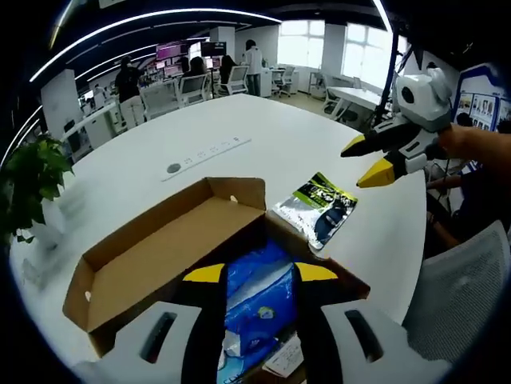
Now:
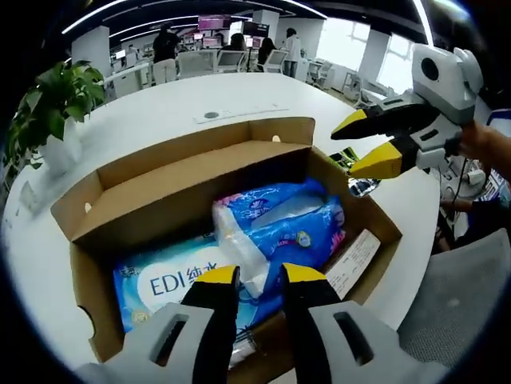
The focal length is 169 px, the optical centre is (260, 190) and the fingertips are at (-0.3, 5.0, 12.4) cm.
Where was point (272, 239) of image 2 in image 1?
[236, 321]
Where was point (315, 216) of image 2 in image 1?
[277, 288]
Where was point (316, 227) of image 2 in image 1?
[278, 300]
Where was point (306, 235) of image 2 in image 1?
[269, 309]
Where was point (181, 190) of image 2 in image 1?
[164, 283]
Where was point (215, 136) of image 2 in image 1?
[177, 201]
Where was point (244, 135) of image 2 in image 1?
[206, 192]
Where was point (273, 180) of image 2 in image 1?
[236, 255]
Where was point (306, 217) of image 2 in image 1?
[269, 291]
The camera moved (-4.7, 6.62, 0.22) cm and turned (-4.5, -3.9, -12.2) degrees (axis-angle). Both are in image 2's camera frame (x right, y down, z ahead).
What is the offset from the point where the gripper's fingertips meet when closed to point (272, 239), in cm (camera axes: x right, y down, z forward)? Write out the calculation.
Same point in image 1: (236, 321)
Lens distortion: too large to triangulate
Depth by eye ≈ 13.0 cm
Right of the camera = (x - centre x) · depth / focal length = (272 - 260) · 13.0 / 169 = 0.9 cm
Down from the camera = (y - centre y) · depth / focal length = (239 - 190) · 13.0 / 169 = 3.8 cm
Offset = (right, down, depth) - fingertips = (0.9, 3.8, 13.0) - (-0.3, 5.0, 12.4) = (1.2, -1.2, 0.6) cm
Would the fingertips close on that exact spot? maybe
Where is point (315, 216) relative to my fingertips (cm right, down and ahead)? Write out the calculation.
Same point in image 1: (277, 288)
Lens distortion: too large to triangulate
Depth by eye ≈ 15.7 cm
Right of the camera ≈ 5.3 cm
Down from the camera ≈ 2.5 cm
Offset = (right, down, depth) - fingertips = (5.3, 2.5, 15.7) - (-0.3, 5.0, 12.4) = (5.6, -2.5, 3.3) cm
Would the fingertips close on that exact spot? no
